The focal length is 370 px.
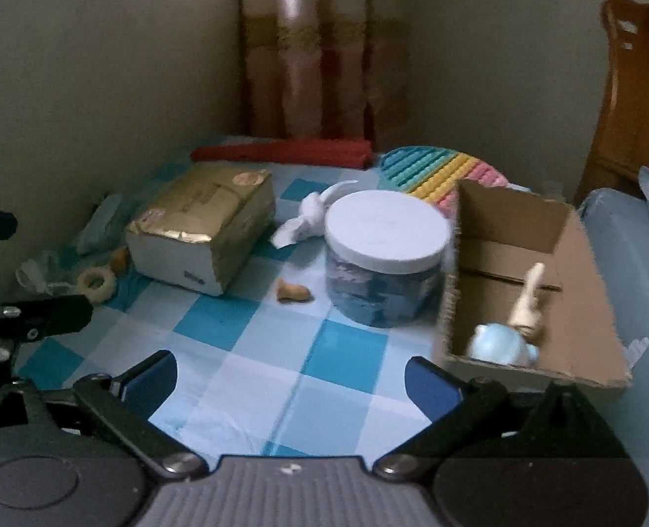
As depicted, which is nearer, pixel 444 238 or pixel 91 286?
pixel 444 238

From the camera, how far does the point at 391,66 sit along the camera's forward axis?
851mm

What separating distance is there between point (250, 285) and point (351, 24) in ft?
1.78

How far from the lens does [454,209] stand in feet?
1.00

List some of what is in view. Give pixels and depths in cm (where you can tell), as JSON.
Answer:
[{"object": "limp white cloth toy", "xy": [312, 217], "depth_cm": 35.5}, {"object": "open brown cardboard box", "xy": [595, 289], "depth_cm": 23.4}, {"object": "pale blue soft toy", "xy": [499, 343], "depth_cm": 20.7}, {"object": "gold-wrapped rectangular box", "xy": [206, 225], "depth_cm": 28.2}, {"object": "small soft toy ring", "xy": [96, 281]}, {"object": "blue-and-white checked tablecloth", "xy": [324, 378], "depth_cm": 24.7}]

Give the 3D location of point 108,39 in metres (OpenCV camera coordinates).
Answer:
(-0.262, -0.285, 0.336)

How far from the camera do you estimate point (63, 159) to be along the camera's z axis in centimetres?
33.6

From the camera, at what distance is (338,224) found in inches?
10.71

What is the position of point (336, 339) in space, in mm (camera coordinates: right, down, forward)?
(9, 58, 274)

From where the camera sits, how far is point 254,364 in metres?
0.25

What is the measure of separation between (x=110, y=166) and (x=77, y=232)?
0.10 metres

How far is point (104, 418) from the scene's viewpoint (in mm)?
67

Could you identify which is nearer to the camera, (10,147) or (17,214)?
(10,147)

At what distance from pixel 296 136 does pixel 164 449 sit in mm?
642

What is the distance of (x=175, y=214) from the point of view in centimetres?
29.4

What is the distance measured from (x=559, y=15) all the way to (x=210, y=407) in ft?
4.09

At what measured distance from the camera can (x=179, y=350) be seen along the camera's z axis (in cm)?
25.7

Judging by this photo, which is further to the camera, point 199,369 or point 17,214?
point 17,214
